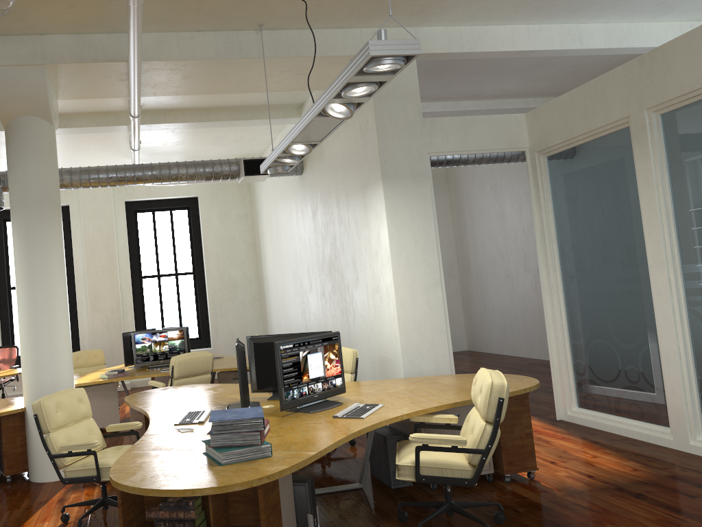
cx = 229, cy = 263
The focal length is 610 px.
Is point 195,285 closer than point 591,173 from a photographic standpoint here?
No

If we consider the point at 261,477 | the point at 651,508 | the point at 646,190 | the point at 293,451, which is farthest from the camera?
the point at 646,190

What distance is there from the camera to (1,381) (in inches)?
415

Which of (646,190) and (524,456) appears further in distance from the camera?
(646,190)

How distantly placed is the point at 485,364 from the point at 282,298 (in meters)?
4.03

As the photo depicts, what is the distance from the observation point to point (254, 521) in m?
3.36

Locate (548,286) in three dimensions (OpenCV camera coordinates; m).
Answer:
(3.51, 0.25, 6.68)

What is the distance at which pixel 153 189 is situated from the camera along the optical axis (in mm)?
13077

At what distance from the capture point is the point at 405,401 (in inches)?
183

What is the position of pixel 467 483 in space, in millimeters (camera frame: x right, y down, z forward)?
(1454, 1340, 3709)

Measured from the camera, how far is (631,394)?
5777 millimetres

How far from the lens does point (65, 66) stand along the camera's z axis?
6178 millimetres

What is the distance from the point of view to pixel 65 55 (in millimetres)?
6096

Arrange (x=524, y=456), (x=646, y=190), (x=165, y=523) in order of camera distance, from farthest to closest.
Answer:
(x=646, y=190) → (x=524, y=456) → (x=165, y=523)

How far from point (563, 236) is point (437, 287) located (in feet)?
4.75

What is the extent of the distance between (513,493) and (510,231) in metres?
8.51

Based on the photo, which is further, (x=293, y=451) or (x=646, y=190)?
(x=646, y=190)

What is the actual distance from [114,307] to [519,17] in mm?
8828

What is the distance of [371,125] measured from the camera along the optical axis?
21.9 ft

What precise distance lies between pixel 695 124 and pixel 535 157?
1866mm

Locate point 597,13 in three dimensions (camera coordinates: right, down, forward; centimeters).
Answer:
(411, -279, 679)

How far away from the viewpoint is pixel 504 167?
12.0 m

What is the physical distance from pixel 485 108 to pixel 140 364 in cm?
674
